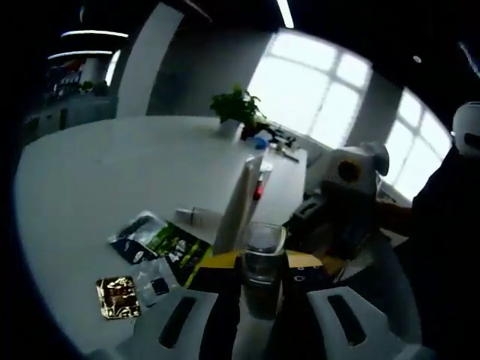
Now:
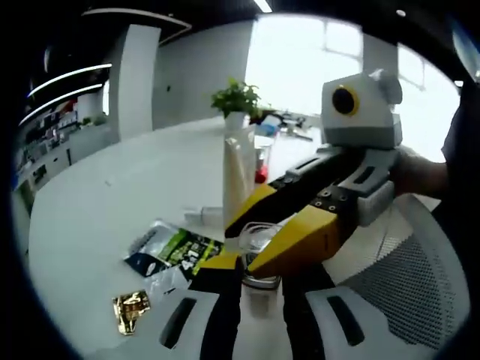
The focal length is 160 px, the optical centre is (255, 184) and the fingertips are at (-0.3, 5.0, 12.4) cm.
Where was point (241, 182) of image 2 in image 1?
[245, 201]
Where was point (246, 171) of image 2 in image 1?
[250, 190]
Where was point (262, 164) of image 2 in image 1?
[260, 185]
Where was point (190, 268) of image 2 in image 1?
[177, 261]
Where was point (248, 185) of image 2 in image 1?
[249, 202]
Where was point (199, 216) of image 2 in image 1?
[189, 215]
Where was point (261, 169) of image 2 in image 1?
[258, 188]
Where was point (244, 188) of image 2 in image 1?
[246, 205]
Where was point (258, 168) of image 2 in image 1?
[257, 187]
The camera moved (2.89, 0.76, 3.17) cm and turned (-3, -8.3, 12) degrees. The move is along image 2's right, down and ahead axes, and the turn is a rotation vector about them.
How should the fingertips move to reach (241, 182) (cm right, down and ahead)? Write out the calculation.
Match in image 1: (245, 201)
Lens distortion: small
With the camera's turn undone = (245, 201) rotated by (3, 8.3, -12) degrees = (271, 192)
Shift in x = 271 - 241 = 30 px
Pixels from centre = 271 - 255 = 16 px
Depth = (focal length × move right - pixels from centre × move ahead) / shift = (160 × 2.89 - 16 × 3.17) / 30 = (462.4 - 50.72) / 30 = 411.68 / 30 = 13.7 cm
Right of the camera = (x - centre x) × depth / focal length = (241 - 255) × 13.7 / 160 = -1.2 cm
Down from the camera = (y - centre y) × depth / focal length = (182 - 184) × 13.7 / 160 = -0.2 cm
From the fingertips = (right, down, depth) - fingertips = (-1.2, -0.2, 13.7) - (-0.3, 5.0, 12.4) = (-0.9, -5.2, 1.3) cm
Between the fingers? no
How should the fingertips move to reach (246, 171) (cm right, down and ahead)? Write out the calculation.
Match in image 1: (250, 190)
Lens distortion: small
With the camera's turn undone = (250, 190) rotated by (3, 8.3, -12) degrees = (274, 180)
Shift in x = 274 - 246 = 28 px
Pixels from centre = 274 - 255 = 19 px
Depth = (focal length × move right - pixels from centre × move ahead) / shift = (160 × 2.89 - 19 × 3.17) / 28 = (462.4 - 60.23) / 28 = 402.17 / 28 = 14.4 cm
Right of the camera = (x - centre x) × depth / focal length = (246 - 255) × 14.4 / 160 = -0.8 cm
Down from the camera = (y - centre y) × depth / focal length = (171 - 184) × 14.4 / 160 = -1.2 cm
From the fingertips = (right, down, depth) - fingertips = (-0.8, -1.2, 14.4) - (-0.3, 5.0, 12.4) = (-0.5, -6.2, 2.0) cm
Between the fingers? no
